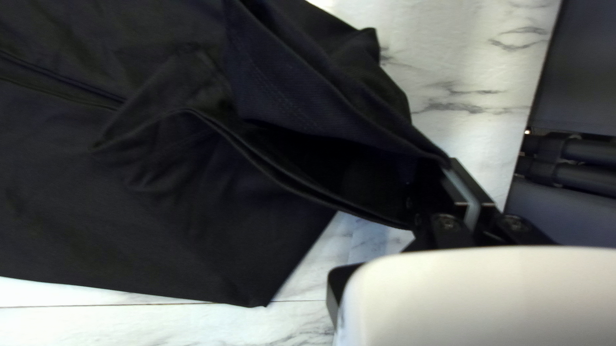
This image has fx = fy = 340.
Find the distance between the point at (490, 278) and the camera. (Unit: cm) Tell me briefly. Its depth is about 7.3 centimeters.
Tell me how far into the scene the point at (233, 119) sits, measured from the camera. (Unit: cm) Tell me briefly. That's 22.5 centimeters.
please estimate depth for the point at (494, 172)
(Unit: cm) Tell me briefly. Approximately 31.6 centimeters.
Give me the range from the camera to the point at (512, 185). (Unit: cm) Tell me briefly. 32.7 centimeters from the camera.
